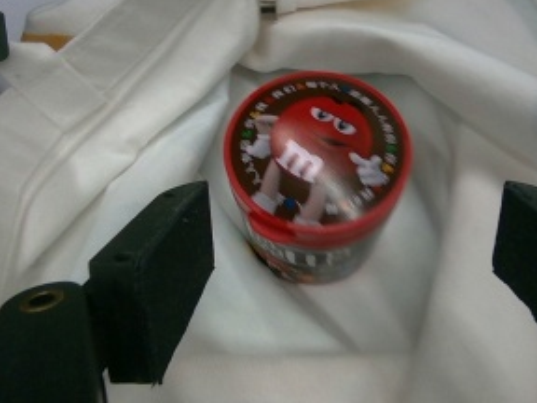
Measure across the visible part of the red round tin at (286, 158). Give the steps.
Actual size ≈ 6.1 cm
Opposite edges: (228, 125), (387, 216)
Size in pixels = √((387 − 228)² + (216 − 125)²) = 183 px
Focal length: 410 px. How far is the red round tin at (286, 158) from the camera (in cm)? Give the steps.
Depth = focal length × actual size / size in pixels = 410 × 6.1 / 183 = 13.7 cm
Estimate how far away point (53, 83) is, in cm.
16.6
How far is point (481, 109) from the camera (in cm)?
15.9
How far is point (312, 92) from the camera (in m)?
0.144
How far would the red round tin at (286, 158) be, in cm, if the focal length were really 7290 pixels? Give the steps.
Depth = focal length × actual size / size in pixels = 7290 × 6.1 / 183 = 243.0 cm
